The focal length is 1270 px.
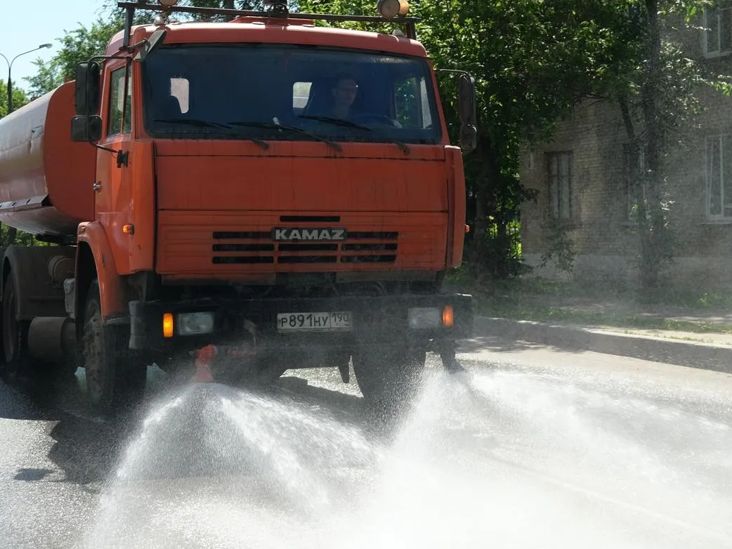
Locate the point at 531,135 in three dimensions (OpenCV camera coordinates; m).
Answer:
(2.52, -2.11, 19.34)

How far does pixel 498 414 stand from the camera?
891 cm

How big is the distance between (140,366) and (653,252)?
13.1m

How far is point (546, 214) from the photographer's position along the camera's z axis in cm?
2922

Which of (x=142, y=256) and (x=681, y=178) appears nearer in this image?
(x=142, y=256)

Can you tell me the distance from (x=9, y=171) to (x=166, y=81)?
4.39 meters

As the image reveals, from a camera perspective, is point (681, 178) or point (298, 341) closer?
point (298, 341)

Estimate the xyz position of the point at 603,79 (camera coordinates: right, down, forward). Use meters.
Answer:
(3.59, -2.94, 19.19)

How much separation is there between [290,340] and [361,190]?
108 centimetres

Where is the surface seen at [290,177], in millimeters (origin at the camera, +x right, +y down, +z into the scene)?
(-475, -610, 7982)

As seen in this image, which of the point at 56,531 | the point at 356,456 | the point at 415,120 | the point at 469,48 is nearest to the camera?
the point at 56,531

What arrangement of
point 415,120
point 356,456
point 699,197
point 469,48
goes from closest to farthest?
point 356,456 → point 415,120 → point 469,48 → point 699,197

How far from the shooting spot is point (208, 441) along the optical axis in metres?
7.84

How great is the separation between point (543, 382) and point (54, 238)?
14.8 feet

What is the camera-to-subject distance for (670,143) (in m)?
20.2

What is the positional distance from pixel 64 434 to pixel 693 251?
1804 cm

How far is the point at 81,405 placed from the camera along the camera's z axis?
986 cm

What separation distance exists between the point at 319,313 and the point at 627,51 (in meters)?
12.8

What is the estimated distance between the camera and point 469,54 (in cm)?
1876

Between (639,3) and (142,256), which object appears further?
(639,3)

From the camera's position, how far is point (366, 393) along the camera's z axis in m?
8.99

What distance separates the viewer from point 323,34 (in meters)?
8.61

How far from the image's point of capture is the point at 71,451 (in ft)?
25.6
